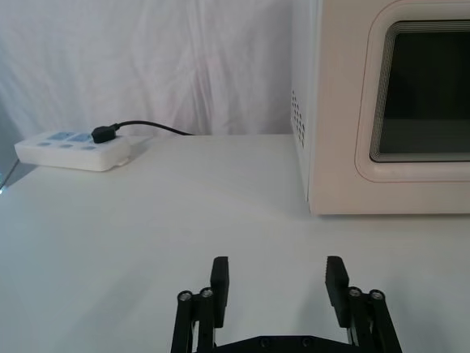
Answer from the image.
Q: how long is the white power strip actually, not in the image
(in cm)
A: It measures roughly 18.1 centimetres.
